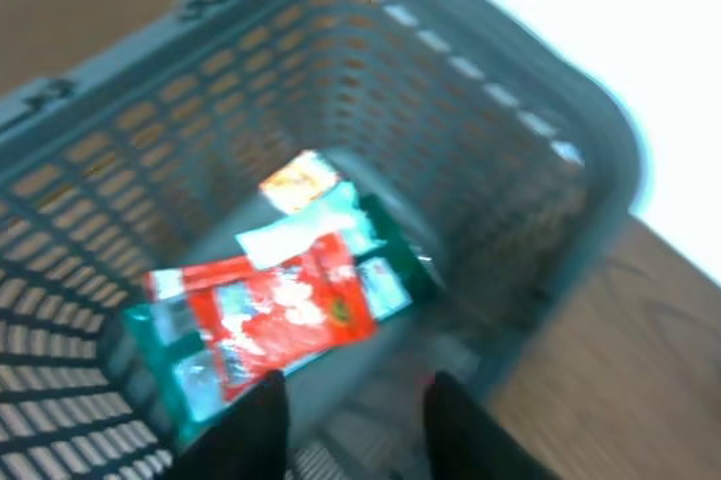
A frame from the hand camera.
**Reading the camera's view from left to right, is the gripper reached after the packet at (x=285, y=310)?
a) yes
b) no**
a

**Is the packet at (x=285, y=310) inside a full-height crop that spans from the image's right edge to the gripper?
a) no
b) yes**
a

